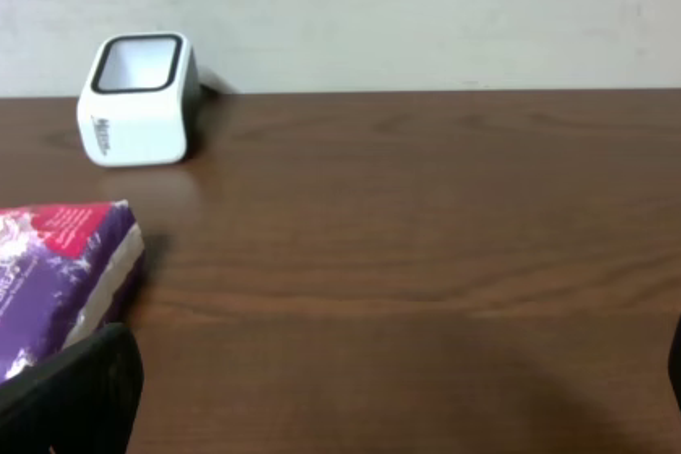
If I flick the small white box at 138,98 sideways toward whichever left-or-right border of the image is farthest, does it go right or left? right
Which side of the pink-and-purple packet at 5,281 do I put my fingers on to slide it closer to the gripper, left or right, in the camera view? left
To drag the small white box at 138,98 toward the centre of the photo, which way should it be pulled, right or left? right
